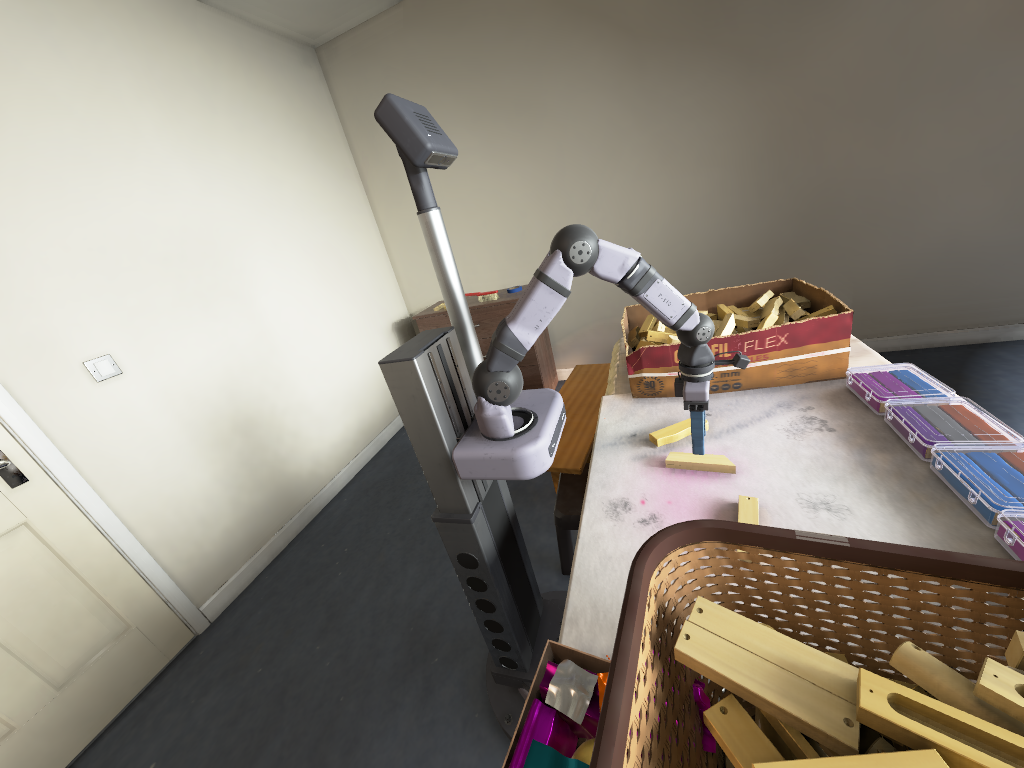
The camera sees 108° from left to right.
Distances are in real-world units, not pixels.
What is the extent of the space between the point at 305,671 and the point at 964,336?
389.2cm

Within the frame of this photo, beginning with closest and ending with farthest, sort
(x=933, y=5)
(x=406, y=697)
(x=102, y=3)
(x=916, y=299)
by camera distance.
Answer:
(x=406, y=697) < (x=102, y=3) < (x=933, y=5) < (x=916, y=299)

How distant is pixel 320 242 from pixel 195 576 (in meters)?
2.004

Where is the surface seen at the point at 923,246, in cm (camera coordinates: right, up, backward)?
(237.0, 79.2, -215.8)

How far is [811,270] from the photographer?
236.3 cm

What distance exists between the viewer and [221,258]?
192.1 cm

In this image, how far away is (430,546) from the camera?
184.2 cm

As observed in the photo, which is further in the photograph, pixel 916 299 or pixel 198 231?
pixel 916 299

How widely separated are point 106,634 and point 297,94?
9.908 ft

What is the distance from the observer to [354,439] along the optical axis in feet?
8.696

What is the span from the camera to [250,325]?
2.031 metres

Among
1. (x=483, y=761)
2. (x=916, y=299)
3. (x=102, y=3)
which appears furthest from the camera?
(x=916, y=299)

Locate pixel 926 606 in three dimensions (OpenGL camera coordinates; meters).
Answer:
(0.425, -0.228, -0.384)

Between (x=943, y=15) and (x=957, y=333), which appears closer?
(x=943, y=15)

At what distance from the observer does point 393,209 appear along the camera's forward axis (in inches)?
116.74

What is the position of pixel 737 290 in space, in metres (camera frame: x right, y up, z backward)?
(0.872, 0.362, -1.449)

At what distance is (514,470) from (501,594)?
430 mm

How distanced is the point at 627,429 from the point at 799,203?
7.000 ft

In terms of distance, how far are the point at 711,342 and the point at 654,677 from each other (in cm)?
93.1

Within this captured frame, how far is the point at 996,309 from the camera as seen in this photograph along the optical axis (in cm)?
219.2

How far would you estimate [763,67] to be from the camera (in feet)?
6.611

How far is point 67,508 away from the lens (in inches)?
53.49
